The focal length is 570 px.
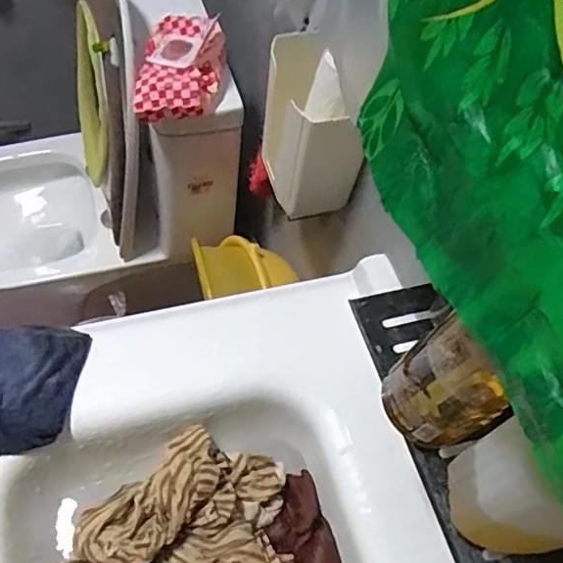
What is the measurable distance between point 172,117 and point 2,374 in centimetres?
45.7

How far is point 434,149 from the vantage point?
0.258 metres

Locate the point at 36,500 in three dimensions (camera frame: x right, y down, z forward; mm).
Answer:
(-238, 213, 529)

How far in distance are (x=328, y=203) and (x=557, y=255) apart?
21.22 inches

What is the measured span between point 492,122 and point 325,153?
0.414 m

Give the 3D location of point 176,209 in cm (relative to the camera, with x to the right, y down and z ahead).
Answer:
(-19.0, -13.0, 102.0)

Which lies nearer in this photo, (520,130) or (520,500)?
(520,130)

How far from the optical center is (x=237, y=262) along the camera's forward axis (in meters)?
0.987

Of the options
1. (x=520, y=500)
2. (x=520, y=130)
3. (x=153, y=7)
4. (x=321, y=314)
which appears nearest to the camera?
(x=520, y=130)

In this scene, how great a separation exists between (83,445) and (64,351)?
0.320 ft

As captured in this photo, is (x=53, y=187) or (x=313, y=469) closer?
(x=313, y=469)

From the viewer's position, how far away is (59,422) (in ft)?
1.741

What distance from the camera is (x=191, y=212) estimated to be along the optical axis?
1.034 metres

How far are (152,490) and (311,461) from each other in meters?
0.168

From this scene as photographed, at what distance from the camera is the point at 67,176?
126.2cm

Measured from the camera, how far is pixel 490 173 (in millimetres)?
223

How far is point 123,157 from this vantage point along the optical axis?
931 millimetres

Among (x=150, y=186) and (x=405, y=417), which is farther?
(x=150, y=186)

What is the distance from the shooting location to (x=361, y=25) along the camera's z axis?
0.305 metres

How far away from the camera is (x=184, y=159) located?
92.4 centimetres

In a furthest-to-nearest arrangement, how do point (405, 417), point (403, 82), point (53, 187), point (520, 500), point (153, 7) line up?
point (53, 187) > point (153, 7) > point (405, 417) > point (520, 500) > point (403, 82)

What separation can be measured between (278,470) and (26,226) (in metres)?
0.940

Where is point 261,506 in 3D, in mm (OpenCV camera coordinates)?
(-21, 235, 583)
